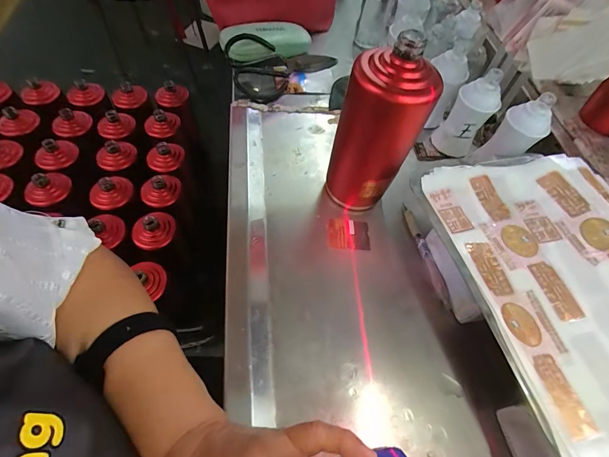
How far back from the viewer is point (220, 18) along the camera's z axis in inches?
25.27

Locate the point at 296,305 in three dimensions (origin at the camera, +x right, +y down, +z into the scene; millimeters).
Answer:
(-9, 80, 340)

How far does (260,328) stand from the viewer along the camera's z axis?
320 millimetres

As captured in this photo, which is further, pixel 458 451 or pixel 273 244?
pixel 273 244

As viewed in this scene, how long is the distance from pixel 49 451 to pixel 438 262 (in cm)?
36.1

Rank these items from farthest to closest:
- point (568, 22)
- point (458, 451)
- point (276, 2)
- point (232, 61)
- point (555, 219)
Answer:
point (276, 2) → point (232, 61) → point (555, 219) → point (568, 22) → point (458, 451)

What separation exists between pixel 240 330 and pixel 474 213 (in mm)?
282

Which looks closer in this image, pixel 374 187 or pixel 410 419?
pixel 410 419

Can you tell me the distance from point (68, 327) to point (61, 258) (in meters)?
0.06

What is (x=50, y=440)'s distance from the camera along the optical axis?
0.18 meters

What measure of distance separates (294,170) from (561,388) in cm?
35.0

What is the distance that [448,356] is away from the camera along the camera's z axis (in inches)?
12.98

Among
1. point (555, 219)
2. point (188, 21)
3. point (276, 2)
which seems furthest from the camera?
point (188, 21)

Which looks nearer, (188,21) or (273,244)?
(273,244)

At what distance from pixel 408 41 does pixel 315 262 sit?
23.0 cm

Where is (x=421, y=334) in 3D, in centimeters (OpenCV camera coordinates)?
(12.2, 11.1, 34.2)

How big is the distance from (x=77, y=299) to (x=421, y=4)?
636 mm

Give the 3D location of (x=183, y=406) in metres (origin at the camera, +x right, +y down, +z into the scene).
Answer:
(-0.094, 0.139, 0.255)

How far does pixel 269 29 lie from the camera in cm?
51.2

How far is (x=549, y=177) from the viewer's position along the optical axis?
395 mm

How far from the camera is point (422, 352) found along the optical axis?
13.04 inches

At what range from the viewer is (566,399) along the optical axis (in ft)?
0.86

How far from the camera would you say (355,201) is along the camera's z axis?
398 mm
